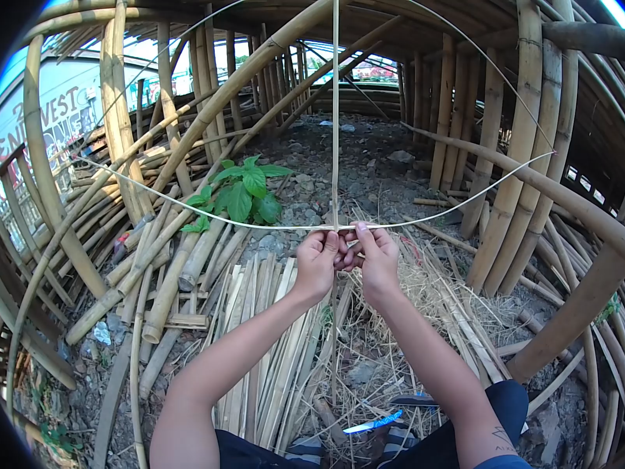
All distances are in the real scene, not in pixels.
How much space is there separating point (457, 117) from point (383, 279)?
1483 millimetres

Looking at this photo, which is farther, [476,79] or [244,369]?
[476,79]

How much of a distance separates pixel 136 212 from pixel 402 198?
1662mm

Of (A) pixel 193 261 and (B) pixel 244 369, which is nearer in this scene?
(B) pixel 244 369

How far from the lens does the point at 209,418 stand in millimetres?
229

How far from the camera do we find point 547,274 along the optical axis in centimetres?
83.5

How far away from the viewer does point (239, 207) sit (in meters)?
1.132

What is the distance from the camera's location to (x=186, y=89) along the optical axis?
22.760 feet

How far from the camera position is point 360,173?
70.58 inches

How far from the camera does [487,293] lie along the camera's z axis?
0.811 m

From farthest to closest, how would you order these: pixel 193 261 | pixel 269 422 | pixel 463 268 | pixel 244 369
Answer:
pixel 463 268 → pixel 193 261 → pixel 269 422 → pixel 244 369

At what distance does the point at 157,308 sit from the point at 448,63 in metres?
1.965

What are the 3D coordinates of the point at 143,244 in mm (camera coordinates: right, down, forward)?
(-781, 40, 908)

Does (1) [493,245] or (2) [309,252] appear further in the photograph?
(1) [493,245]

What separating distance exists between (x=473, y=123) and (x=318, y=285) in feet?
5.261

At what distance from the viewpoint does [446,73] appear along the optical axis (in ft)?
3.601

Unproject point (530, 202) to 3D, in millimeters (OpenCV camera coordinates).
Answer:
(733, -117, 558)

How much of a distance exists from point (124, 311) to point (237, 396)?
1.837 ft

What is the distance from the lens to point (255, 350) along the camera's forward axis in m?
0.302

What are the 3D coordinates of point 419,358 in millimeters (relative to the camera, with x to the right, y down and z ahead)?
(152, 181, 291)

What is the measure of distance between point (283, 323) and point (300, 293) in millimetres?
51

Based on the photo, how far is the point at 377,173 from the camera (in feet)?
5.892

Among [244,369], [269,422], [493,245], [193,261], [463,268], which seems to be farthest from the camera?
[463,268]
